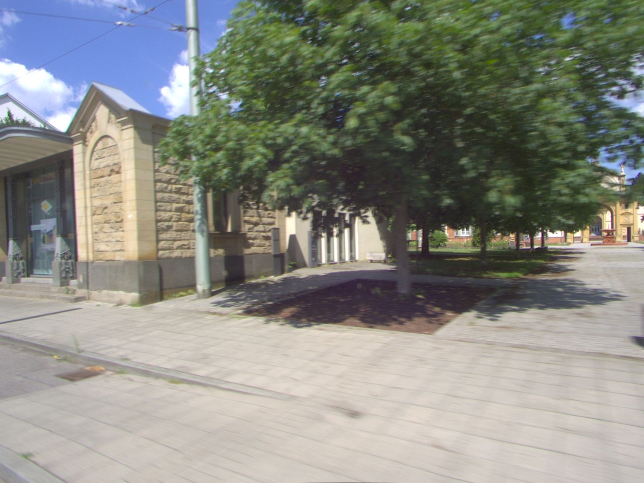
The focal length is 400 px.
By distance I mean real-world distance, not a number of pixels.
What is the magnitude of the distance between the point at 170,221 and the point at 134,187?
1.23 meters

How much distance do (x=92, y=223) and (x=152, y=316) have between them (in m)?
4.14

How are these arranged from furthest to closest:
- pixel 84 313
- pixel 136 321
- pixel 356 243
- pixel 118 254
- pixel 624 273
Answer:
pixel 356 243
pixel 624 273
pixel 118 254
pixel 84 313
pixel 136 321

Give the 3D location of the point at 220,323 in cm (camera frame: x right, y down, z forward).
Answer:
(-187, 146, 741)

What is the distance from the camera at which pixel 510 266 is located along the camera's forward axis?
58.0ft

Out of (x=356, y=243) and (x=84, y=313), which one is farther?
(x=356, y=243)

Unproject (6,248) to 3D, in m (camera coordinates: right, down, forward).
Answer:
(-11.55, 0.24, 15.27)

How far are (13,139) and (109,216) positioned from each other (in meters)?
3.19

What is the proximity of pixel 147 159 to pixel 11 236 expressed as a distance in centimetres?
919

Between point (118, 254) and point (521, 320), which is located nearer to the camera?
point (521, 320)

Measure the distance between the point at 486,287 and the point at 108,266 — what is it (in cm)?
989

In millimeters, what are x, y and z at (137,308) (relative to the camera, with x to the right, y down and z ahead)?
(-4287, 1509, 9499)

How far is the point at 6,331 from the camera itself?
7.88 meters

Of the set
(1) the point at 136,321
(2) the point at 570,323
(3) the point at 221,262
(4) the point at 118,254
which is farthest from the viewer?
(3) the point at 221,262

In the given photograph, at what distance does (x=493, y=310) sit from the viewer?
23.8 feet

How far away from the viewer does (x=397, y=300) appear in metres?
7.96

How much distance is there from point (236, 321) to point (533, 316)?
17.4 ft

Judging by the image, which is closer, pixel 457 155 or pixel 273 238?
pixel 457 155

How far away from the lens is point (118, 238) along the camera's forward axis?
34.0ft

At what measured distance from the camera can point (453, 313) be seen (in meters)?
7.26

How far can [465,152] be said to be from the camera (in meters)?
6.23

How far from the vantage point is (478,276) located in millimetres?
13085

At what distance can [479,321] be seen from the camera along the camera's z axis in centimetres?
637
